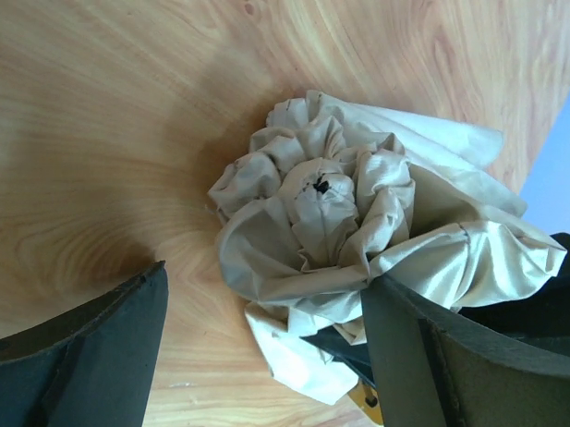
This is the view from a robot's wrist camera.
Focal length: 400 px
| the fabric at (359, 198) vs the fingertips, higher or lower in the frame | higher |
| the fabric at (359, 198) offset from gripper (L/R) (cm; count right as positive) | +3.4 |
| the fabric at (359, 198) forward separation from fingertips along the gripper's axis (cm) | 1.6 |
